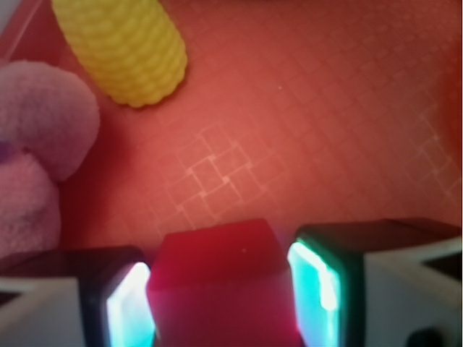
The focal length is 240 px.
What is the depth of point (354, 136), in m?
0.076
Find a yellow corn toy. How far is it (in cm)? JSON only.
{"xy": [123, 47], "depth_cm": 5.8}
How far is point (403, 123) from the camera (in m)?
0.076
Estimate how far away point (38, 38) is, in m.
0.083
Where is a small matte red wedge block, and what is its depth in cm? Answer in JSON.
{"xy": [217, 289], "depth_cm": 4.5}
